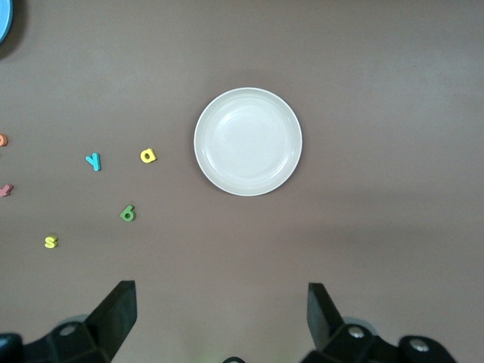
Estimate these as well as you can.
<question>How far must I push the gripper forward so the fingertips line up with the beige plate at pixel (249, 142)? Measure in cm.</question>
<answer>Around 40.6 cm forward.</answer>
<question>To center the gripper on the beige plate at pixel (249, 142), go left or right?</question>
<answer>It's right for the beige plate at pixel (249, 142).</answer>
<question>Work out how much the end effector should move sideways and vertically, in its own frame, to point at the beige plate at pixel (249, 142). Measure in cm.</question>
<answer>It's 2.5 cm right and 9.0 cm up in the gripper's frame.</answer>
